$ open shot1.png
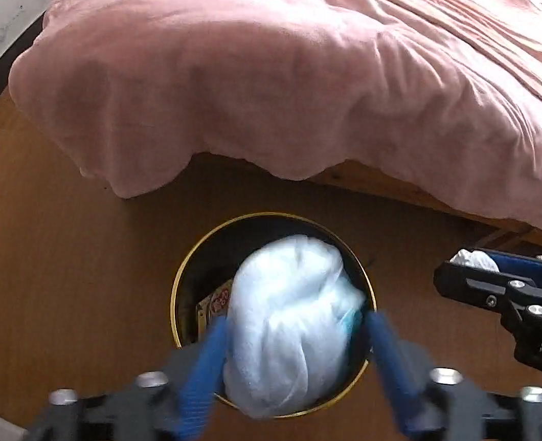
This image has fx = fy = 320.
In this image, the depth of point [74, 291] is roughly 20 inches.
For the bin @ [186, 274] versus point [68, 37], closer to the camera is point [68, 37].
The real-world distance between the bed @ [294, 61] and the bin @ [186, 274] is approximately 10 inches.
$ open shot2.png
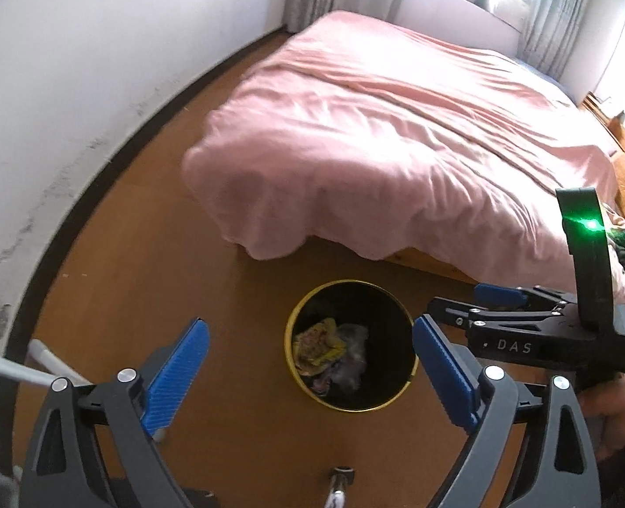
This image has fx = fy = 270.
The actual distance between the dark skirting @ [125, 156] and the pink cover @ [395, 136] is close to 39 inches.
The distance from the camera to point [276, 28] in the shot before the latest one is 10 inches.
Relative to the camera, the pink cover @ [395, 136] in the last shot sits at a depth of 20 inches.
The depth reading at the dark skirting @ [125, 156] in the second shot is 33 inches.
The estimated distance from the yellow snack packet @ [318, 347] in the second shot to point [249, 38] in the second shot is 80 inches.
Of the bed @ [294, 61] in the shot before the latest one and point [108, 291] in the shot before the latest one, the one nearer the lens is the bed @ [294, 61] in the shot before the latest one.
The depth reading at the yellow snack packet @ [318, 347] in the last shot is 23 inches.
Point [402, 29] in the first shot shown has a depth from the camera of 14 inches.
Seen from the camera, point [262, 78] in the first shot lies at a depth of 11 inches.
